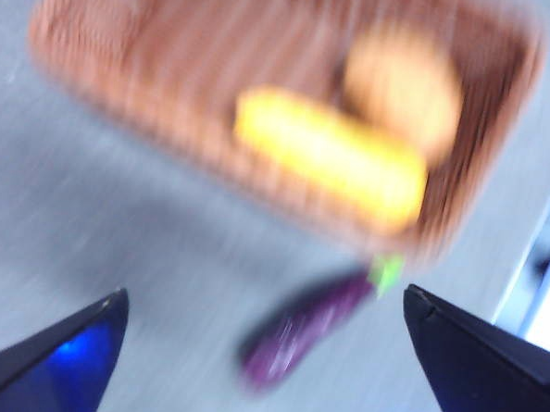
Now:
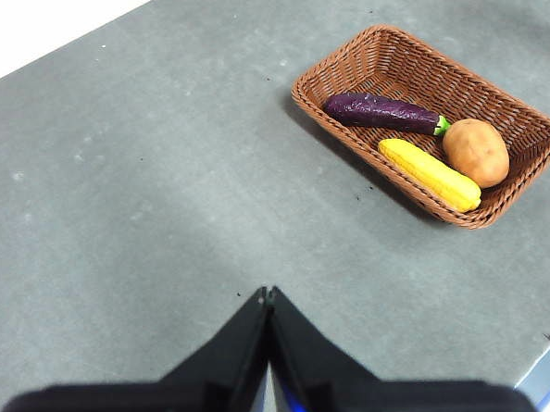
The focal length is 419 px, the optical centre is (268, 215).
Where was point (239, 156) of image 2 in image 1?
[97, 149]
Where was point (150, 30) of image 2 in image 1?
out of view
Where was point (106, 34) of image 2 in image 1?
out of view
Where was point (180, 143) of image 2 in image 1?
[14, 150]
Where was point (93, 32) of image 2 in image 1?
out of view
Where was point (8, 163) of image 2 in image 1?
out of view
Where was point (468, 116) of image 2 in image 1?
[367, 33]
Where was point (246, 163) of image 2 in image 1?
[109, 156]
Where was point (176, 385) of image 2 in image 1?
on the gripper
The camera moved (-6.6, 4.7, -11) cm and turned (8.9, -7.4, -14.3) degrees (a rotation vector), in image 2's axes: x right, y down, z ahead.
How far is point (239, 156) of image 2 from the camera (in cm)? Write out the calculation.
Same point in image 1: (97, 149)
Lens distortion: small
Corrected for the turn = (97, 149) rotated by (-8.9, 7.4, 14.3) degrees = (172, 184)
Disparity in x = 172 − 239 = -67 px
Pixels from centre = 172 − 268 = -96 px
Depth = (focal length × move right − pixels from centre × move ahead) ÷ disparity = (419 × (-6.6) − (-96) × (-11)) ÷ (-67) = (-2765.4 − 1056) ÷ (-67) = -3821.4 ÷ (-67) = 57.0 cm
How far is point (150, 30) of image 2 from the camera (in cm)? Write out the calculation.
Same point in image 1: out of view, so can't triangulate
Depth ≈ 71.7 cm
